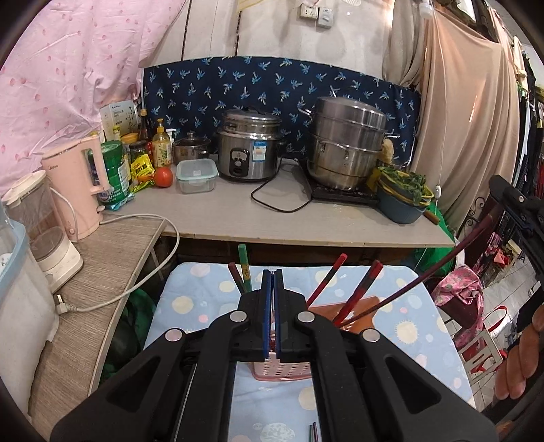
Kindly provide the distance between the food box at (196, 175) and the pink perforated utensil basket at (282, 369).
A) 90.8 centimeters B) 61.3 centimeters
B) 61.3 centimeters
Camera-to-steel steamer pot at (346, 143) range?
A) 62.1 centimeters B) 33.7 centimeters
A) 62.1 centimeters
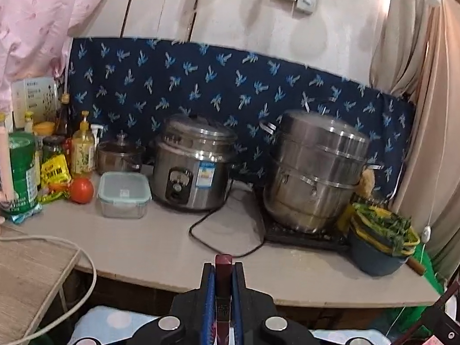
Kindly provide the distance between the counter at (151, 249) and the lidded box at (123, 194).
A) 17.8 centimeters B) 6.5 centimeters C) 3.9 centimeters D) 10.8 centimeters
A) 17.8 centimeters
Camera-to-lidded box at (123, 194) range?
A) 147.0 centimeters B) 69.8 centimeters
B) 69.8 centimeters
